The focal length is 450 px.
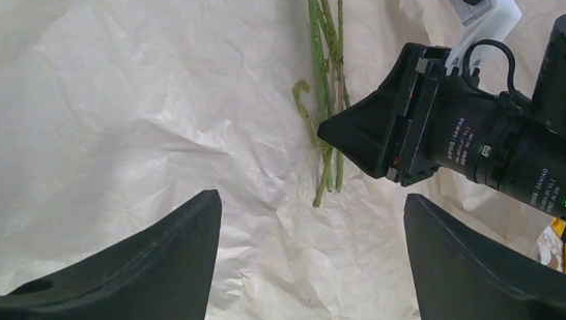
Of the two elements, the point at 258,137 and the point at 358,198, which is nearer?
the point at 258,137

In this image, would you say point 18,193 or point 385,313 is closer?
point 18,193

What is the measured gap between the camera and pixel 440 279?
0.350 ft

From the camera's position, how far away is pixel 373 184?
42.9cm

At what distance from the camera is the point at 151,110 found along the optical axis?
0.982ft

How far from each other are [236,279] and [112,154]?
111mm

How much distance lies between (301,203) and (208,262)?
0.764ft

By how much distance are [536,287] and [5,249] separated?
246 mm

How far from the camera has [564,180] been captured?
237 millimetres

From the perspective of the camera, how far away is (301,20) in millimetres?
395

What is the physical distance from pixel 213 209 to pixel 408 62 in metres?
0.20

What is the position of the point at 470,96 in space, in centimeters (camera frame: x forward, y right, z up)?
(27.9, 12.2, 4.1)

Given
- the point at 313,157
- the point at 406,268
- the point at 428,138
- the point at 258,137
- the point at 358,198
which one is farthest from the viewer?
the point at 406,268

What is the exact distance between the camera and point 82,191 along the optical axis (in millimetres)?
263

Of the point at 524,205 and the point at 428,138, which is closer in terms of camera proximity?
the point at 428,138

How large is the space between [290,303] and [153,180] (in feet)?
0.45

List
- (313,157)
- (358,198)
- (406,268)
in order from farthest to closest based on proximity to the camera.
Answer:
(406,268), (358,198), (313,157)

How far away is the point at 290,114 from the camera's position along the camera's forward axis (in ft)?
1.22

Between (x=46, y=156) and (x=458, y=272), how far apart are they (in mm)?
235

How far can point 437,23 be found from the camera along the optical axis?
46.7cm

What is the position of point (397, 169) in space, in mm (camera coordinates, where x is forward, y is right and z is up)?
(308, 81, -6)

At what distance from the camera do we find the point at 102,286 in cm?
7.8

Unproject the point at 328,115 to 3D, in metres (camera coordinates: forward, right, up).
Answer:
(0.397, 0.041, 0.040)
